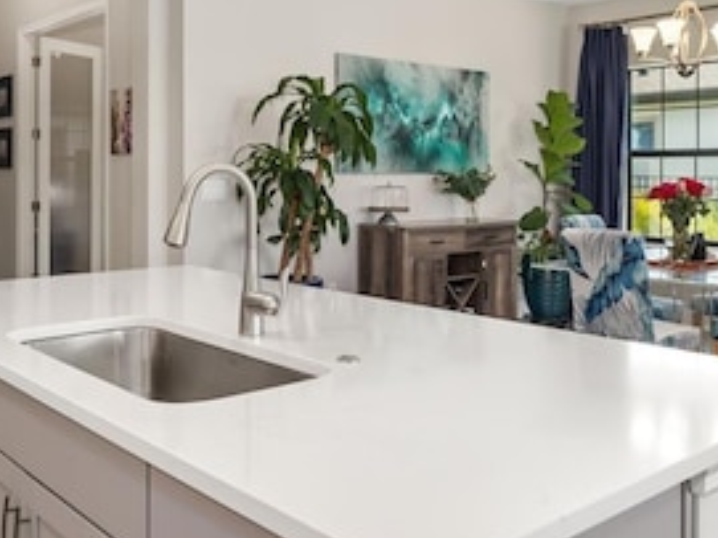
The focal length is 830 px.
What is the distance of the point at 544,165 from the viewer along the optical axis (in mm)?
6862

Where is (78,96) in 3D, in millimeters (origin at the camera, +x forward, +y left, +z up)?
(5320, 1891, 1154)

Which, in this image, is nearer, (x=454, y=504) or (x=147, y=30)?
(x=454, y=504)

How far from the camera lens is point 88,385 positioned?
142 centimetres

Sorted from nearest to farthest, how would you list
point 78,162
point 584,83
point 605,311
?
point 605,311, point 78,162, point 584,83

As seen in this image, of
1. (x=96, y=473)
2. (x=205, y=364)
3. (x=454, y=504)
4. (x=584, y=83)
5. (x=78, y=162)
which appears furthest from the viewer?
(x=584, y=83)

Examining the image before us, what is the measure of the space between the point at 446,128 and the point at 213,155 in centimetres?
218

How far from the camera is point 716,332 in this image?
4.52 m

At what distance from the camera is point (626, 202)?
704 cm

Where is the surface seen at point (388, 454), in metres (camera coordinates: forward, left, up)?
(1.15, -0.03, -0.24)

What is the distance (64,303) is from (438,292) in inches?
149

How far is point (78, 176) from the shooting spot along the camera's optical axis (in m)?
5.29

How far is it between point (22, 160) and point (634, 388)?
195 inches

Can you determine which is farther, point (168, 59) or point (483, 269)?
point (483, 269)

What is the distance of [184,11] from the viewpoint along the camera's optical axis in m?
4.47

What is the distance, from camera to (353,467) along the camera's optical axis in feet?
3.58

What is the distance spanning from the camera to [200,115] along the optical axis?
4.59 m

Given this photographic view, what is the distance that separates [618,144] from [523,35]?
1.15 m

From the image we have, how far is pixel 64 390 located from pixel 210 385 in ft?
1.76

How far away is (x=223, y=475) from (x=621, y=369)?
89cm

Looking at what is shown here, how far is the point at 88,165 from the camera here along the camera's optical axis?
5.21m

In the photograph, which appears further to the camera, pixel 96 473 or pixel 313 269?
pixel 313 269

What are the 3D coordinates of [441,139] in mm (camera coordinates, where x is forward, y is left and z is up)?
(6225, -581, 969)
